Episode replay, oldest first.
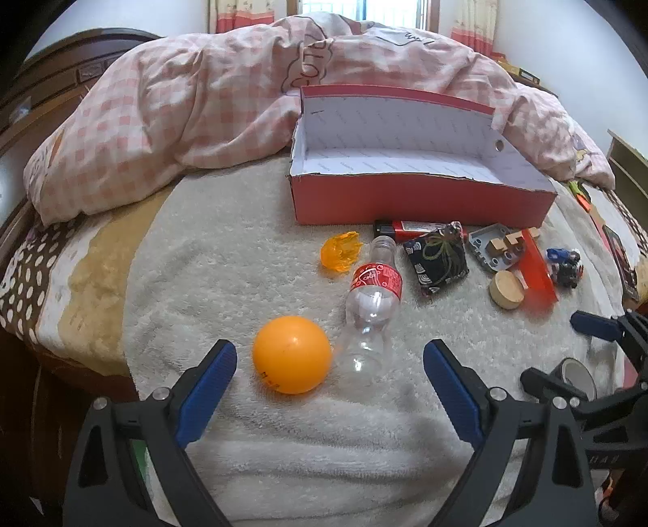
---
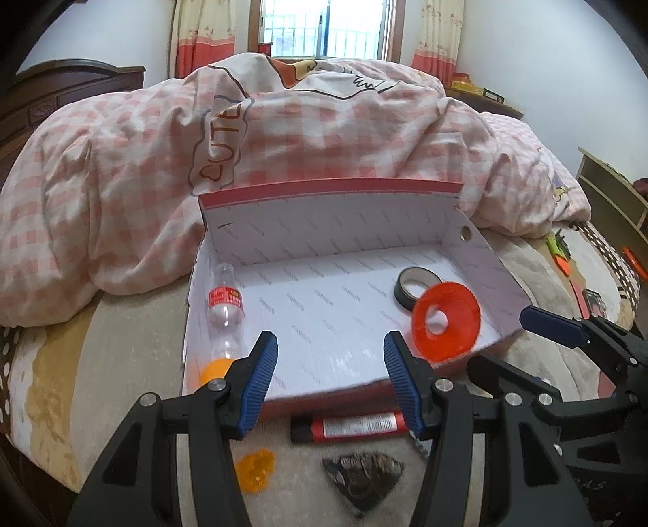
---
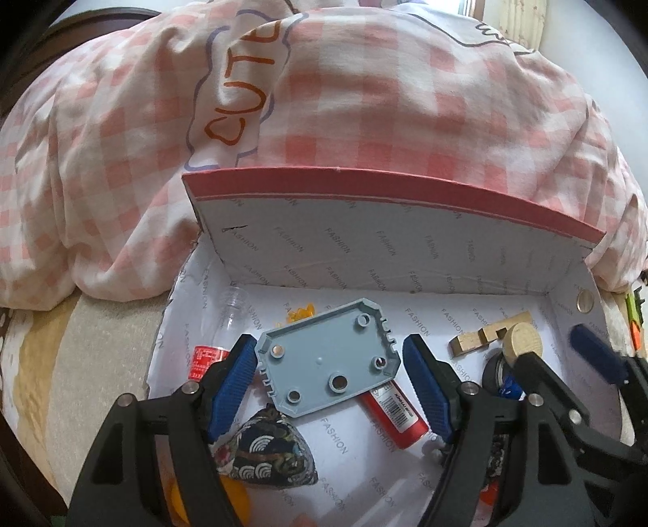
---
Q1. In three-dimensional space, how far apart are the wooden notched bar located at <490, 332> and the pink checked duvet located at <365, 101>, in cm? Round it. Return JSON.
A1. {"value_cm": 15}

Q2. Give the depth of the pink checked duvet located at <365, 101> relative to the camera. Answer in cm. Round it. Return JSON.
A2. {"value_cm": 9}

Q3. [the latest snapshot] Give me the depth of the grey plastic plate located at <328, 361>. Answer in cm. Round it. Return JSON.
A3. {"value_cm": 11}

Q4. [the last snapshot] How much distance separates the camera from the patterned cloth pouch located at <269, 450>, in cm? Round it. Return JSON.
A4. {"value_cm": 7}

